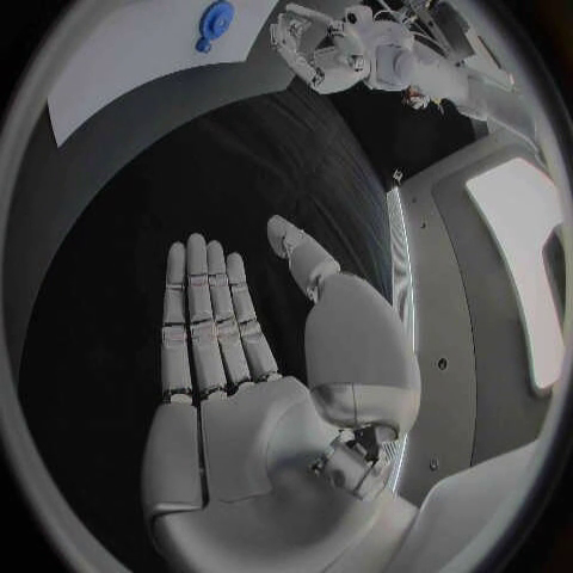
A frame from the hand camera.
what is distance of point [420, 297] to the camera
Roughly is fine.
1.5 m
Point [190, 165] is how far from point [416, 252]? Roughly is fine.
2.6 m
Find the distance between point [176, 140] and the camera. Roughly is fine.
0.2 m
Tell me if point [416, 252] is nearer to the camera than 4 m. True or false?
true
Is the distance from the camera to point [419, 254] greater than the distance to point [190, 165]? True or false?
true
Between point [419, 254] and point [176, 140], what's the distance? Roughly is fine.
2.6 m
